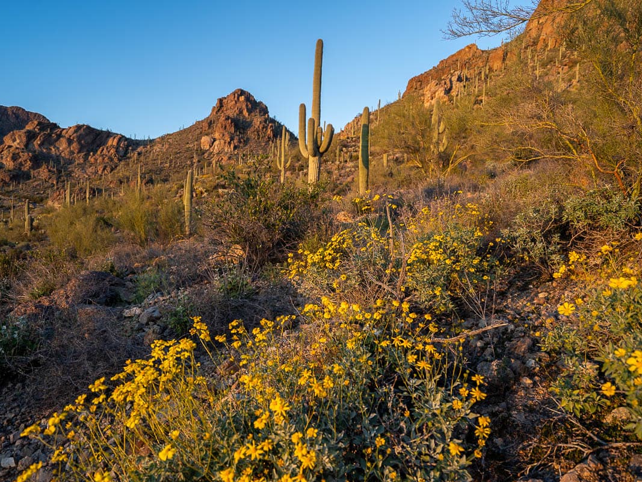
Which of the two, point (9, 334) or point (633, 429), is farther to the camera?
point (9, 334)

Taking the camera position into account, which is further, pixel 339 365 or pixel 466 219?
pixel 466 219

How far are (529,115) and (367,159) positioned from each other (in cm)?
629

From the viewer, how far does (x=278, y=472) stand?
1759 millimetres

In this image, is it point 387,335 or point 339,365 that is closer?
point 339,365

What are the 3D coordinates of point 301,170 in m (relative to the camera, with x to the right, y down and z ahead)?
(-1.28, -4.62, 23.96)

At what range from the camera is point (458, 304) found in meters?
3.62

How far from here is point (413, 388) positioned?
223cm

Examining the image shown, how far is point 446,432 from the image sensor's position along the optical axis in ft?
6.20

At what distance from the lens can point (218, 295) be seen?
13.9ft

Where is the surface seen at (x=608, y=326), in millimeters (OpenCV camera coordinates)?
(1884, 563, 2436)

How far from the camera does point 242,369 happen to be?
110 inches

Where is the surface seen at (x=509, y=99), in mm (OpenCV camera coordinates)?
(3353, -2519, 6551)

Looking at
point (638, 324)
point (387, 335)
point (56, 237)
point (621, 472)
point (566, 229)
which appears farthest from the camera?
point (56, 237)

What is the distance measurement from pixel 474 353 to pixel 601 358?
1014 millimetres

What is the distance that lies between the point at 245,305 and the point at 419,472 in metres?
2.94

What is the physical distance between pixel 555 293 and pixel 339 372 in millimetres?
2565

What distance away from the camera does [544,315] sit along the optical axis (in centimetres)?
320

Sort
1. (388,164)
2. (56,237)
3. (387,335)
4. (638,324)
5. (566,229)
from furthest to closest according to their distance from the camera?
(388,164)
(56,237)
(566,229)
(387,335)
(638,324)

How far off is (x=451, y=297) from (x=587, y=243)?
1705 mm

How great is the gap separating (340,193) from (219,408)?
12.6 metres

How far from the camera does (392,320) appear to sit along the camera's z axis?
2.85 metres

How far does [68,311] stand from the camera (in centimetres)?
437
